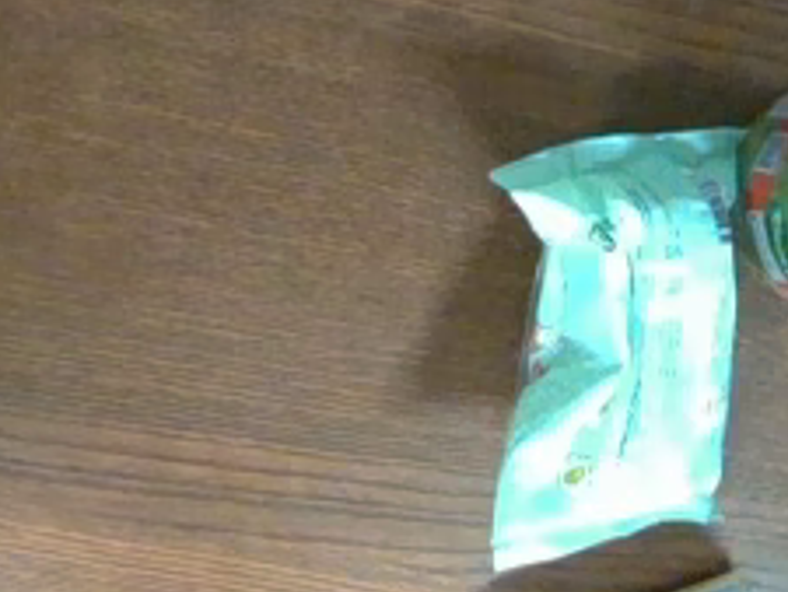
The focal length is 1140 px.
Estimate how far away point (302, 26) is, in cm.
33.3
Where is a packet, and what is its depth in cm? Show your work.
Location: (621, 197)
Endpoints: (616, 139), (619, 538)
Size in pixels = √((619 − 616)² + (538 − 139)²) = 399 px
Physical size ≈ 11.3 cm
Depth = focal length × physical size ÷ size in pixels = 1140 × 11.3 ÷ 399 = 32.3 cm
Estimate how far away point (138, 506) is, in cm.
35.6
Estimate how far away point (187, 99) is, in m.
0.335
